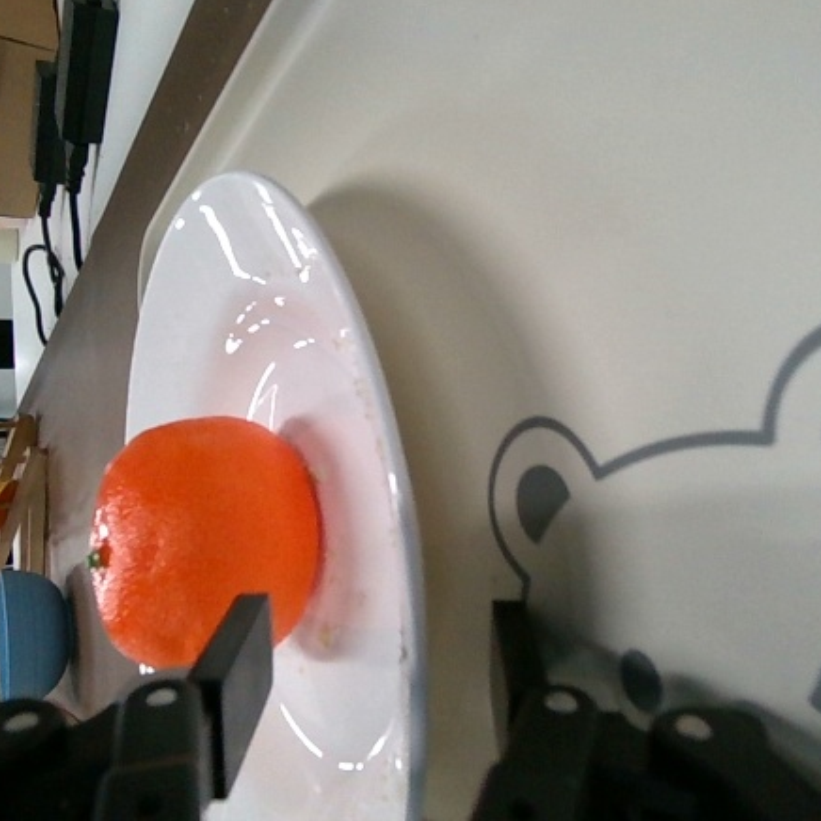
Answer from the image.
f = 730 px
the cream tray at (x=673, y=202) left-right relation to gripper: Right.
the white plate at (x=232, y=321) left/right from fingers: Left: 6 centimetres.
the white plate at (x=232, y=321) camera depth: 25 centimetres.
